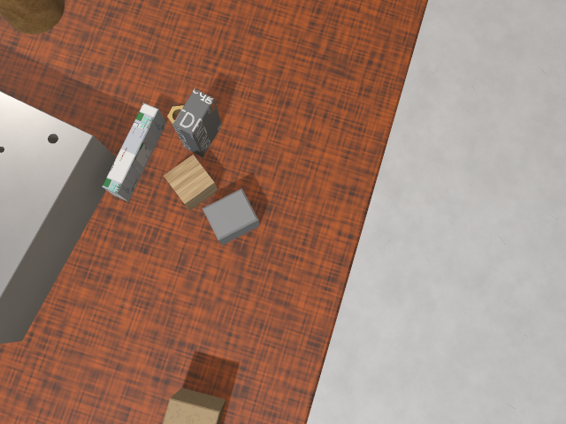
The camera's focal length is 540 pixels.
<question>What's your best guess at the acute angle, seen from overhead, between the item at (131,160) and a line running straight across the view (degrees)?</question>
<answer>67</answer>
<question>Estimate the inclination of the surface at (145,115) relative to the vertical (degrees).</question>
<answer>90</answer>
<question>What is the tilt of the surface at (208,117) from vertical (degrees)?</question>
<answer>1</answer>
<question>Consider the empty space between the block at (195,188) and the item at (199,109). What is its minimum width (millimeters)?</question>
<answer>6</answer>
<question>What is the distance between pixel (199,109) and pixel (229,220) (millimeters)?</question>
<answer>81</answer>
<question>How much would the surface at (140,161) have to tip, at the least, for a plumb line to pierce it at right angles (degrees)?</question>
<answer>90</answer>
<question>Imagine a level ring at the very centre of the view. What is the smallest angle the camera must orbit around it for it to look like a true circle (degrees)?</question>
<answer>10</answer>
